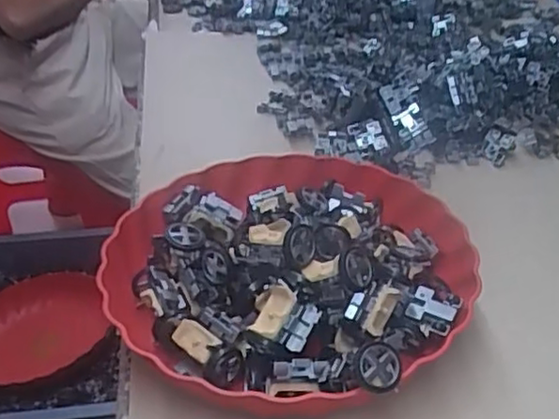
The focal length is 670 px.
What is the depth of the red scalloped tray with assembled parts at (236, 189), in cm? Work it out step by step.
Edges: (96, 283), (480, 283)
True span: about 26.6 cm
Apparent span = 480 - 96 = 384 px
Distance = focal length * true span / apparent span = 670 * 26.6 / 384 = 46.4 cm
